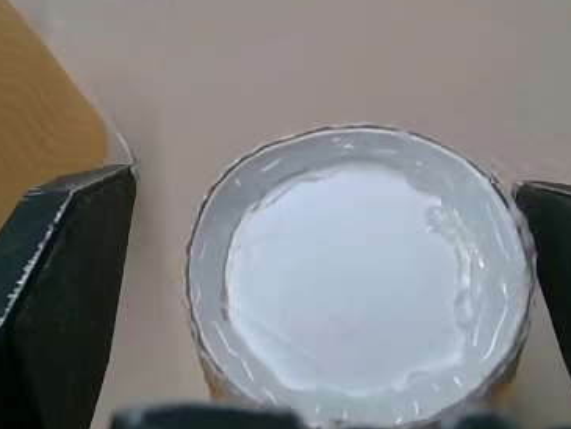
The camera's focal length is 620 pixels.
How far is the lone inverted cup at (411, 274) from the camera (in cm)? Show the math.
Actual size ≈ 5.2 cm
Endpoints: (188, 296), (536, 263)
Size in the image = sqrt((536 - 188)^2 + (296 - 263)^2) = 350 px
Distance from the camera = focal length * actual size / size in the image = 620 * 5.2 / 350 = 9.2 cm
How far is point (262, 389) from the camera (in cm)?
8.1
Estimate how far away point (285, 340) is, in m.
0.088
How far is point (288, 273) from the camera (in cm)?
9.4
